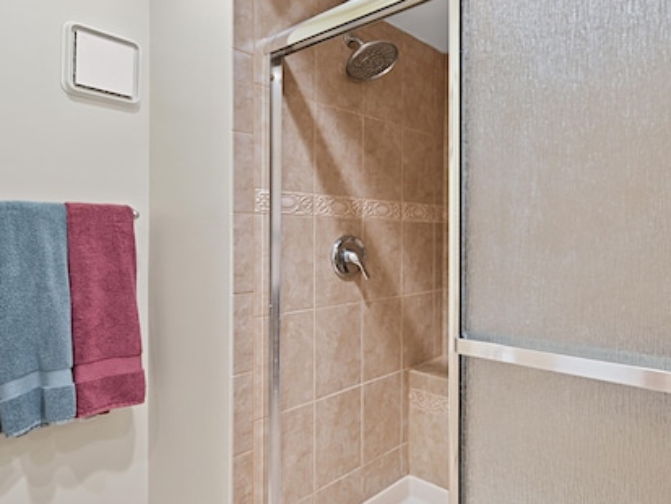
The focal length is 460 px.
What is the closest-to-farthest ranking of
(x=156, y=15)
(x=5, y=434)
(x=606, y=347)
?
(x=606, y=347), (x=5, y=434), (x=156, y=15)

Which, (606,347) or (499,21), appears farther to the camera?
(499,21)

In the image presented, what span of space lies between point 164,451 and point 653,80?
1779 mm

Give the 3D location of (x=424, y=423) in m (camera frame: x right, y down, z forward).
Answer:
(0.40, 0.75, 2.00)

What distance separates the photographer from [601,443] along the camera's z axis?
0.73 metres

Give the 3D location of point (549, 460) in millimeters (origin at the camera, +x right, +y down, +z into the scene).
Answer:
(396, 383, 805)

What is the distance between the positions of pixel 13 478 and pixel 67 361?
1.29ft

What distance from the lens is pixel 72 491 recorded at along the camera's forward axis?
163cm

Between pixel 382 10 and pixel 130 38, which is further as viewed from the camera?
pixel 130 38

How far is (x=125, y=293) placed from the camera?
160cm

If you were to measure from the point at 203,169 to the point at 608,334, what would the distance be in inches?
47.9

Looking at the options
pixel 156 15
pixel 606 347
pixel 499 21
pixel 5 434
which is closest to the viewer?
pixel 606 347

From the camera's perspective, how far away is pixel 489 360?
885 millimetres

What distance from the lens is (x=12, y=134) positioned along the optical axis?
1.48m

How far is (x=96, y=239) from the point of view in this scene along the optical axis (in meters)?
1.56

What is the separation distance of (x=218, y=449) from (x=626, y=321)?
1.22m

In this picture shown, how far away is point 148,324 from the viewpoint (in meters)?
1.77

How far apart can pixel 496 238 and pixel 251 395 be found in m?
0.96

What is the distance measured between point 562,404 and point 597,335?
144mm

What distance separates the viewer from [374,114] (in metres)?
1.84

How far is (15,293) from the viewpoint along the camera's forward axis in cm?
143

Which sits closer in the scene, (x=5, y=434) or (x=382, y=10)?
(x=382, y=10)

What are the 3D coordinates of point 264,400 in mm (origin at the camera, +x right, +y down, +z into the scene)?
(-216, 472, 1509)
